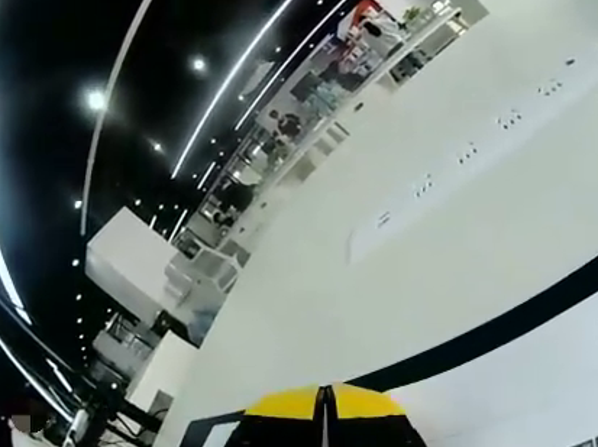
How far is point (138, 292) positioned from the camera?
3776 mm

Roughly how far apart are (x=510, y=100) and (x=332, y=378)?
22.6 centimetres

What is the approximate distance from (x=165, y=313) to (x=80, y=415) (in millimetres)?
3915

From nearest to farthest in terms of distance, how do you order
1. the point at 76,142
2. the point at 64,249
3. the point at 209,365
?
the point at 209,365
the point at 76,142
the point at 64,249

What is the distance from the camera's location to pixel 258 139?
5.355 meters

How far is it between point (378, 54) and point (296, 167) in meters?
2.391

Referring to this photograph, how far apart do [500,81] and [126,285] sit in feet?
14.895

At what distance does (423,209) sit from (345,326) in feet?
0.298

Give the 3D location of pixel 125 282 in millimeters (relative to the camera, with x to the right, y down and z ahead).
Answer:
(-2473, 776, 3775)

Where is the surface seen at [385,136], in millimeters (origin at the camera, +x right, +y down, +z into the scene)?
(124, -129, 422)

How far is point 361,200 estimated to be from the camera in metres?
0.312

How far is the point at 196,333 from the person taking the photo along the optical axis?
3571 mm

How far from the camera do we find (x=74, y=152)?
8.894 feet

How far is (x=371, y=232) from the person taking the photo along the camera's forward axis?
23.4cm

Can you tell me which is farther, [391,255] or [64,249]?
[64,249]

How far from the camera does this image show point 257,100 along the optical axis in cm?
549.7

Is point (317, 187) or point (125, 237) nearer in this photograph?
point (317, 187)

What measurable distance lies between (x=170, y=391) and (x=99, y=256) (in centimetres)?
309.0

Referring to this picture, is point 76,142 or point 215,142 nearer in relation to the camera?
point 76,142

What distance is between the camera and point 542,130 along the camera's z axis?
0.124 meters

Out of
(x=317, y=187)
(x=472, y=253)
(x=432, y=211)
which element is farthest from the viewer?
(x=317, y=187)

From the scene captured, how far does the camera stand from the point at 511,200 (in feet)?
0.387

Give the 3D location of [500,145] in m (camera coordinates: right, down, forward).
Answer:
(0.122, -0.051, 0.154)
